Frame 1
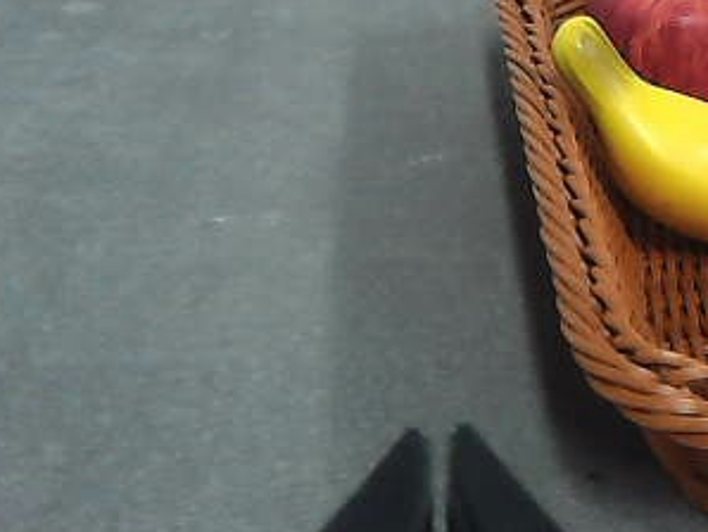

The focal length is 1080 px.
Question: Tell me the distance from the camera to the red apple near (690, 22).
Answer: 32.6 centimetres

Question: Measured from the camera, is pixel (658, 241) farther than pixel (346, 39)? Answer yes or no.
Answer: no

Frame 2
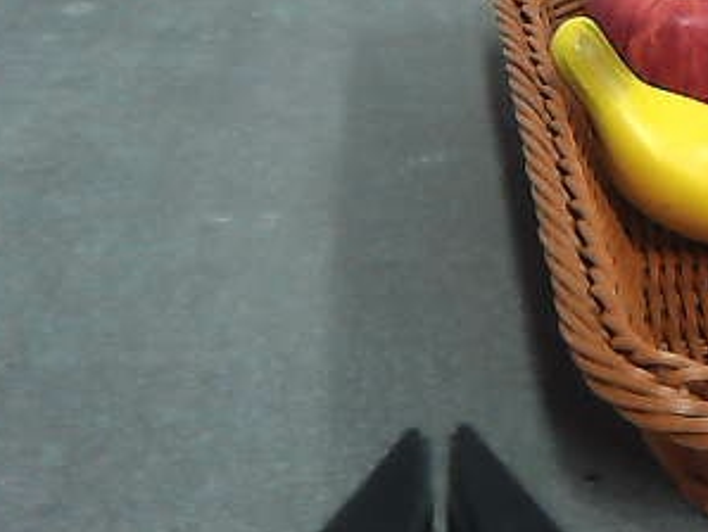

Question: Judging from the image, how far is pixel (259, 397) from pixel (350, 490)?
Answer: 4.2 centimetres

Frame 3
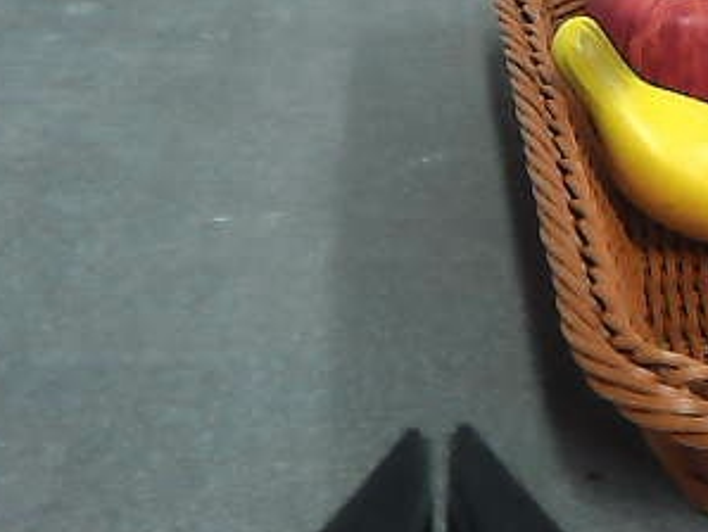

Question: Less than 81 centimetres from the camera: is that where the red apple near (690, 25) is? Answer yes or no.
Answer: yes

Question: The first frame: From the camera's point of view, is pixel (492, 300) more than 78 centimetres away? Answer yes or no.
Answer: no

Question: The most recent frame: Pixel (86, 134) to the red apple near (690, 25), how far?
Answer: 22.8 centimetres

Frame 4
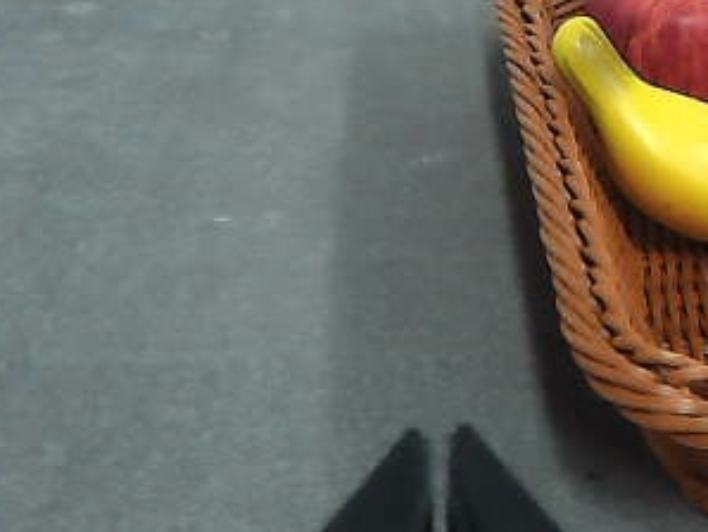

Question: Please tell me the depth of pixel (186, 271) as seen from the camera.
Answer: 34.8 centimetres

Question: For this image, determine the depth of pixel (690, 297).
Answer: 31.1 centimetres

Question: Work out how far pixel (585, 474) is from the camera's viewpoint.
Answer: 27.2 centimetres

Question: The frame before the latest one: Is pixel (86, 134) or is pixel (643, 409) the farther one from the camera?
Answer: pixel (86, 134)

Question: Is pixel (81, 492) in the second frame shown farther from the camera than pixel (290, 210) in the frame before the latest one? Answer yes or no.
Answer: no

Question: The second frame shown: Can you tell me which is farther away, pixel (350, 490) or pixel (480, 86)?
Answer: pixel (480, 86)

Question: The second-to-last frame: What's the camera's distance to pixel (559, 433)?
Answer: 28.3 centimetres

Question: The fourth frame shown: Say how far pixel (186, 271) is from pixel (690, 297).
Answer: 15.6 centimetres

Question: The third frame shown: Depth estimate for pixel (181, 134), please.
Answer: 41.9 centimetres

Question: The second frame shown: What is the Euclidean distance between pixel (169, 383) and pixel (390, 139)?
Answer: 14.8 centimetres

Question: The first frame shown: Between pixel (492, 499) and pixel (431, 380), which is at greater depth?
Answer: pixel (431, 380)

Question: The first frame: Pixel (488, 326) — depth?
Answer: 31.9 centimetres

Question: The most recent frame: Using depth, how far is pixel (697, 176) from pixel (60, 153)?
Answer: 23.4 centimetres

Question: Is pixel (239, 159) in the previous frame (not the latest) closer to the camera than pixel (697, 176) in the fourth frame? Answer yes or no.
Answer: no

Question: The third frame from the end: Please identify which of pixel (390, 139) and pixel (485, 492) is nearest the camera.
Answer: pixel (485, 492)

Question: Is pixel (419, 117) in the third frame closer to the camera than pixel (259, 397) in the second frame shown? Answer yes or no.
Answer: no

